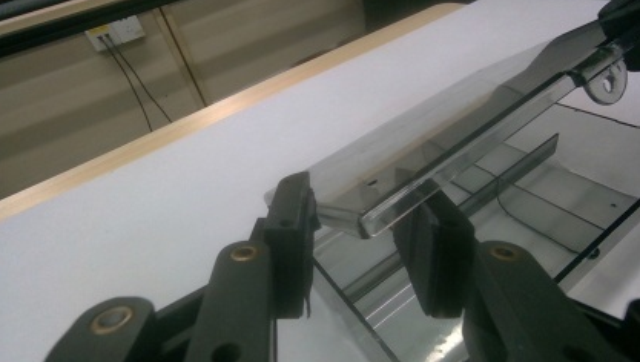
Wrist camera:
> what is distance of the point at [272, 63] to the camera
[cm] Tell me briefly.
Roughly 155.7 centimetres.
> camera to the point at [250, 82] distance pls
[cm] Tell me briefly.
Somewhere near 153.5 centimetres.
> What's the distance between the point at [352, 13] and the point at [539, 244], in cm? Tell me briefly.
Straight line: 173.7 centimetres.
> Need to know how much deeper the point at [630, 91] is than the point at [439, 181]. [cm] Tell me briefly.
by 18.4 centimetres
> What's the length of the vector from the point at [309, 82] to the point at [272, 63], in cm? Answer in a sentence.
That's roughly 124.5 centimetres.
